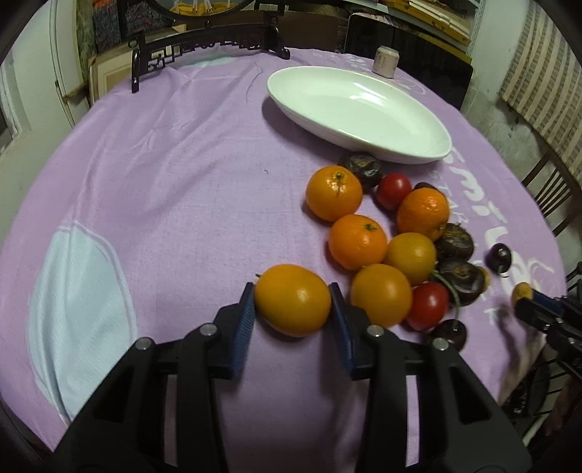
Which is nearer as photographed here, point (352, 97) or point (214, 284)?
point (214, 284)

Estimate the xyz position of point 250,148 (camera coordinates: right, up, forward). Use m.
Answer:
(-0.038, 0.079, 0.201)

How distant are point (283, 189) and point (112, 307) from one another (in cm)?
15.4

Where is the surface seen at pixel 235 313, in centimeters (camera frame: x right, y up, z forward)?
(-2.5, -3.6, 9.2)

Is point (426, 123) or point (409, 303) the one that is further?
point (426, 123)

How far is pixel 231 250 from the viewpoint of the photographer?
0.139m

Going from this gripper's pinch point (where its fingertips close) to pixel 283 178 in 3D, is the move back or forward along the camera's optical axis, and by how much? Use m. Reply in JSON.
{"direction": "forward", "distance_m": 0.052}

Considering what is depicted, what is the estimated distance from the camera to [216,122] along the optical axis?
221mm

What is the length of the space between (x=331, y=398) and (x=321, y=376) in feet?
0.048

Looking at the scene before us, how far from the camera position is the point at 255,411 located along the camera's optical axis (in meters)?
0.086

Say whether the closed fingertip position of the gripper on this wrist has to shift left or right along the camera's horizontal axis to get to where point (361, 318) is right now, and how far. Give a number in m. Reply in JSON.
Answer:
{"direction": "right", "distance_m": 0.030}

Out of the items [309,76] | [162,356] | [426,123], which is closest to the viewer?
[162,356]

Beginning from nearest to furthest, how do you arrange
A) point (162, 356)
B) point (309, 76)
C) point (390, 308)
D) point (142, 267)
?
1. point (162, 356)
2. point (390, 308)
3. point (142, 267)
4. point (309, 76)

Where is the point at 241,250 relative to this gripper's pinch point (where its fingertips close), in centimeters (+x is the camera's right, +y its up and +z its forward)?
(-3.1, 2.2, 1.0)

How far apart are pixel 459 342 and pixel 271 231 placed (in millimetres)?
145

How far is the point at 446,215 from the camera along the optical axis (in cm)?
13.7

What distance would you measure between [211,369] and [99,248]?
0.137 m

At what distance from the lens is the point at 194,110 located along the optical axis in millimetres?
237

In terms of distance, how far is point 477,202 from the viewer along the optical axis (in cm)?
20.8

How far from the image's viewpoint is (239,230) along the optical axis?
0.487 feet

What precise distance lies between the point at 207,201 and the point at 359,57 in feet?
2.494

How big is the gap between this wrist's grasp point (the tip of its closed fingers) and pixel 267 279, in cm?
2.7

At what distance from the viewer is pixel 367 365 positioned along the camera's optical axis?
6.3cm

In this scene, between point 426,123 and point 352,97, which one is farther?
point 352,97

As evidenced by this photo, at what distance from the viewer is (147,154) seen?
0.184m

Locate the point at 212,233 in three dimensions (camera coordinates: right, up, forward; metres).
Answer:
(-0.053, -0.002, 0.144)

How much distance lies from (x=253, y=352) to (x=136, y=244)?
0.108 metres
